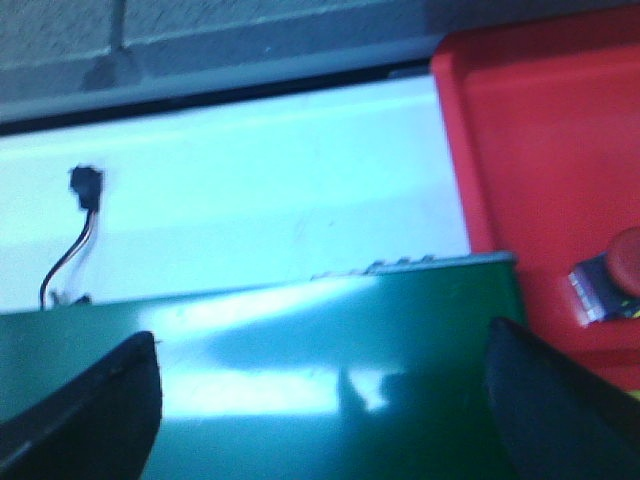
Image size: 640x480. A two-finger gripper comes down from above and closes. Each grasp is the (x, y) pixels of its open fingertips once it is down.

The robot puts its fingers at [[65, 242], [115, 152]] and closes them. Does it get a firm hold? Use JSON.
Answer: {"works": false, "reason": "blocked"}

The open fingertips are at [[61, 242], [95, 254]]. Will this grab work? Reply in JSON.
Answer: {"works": true}

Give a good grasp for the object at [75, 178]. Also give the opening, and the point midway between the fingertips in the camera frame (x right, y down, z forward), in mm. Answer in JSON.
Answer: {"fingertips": [[74, 226], [101, 232]], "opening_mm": 26, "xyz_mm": [-180, 1, 391]}

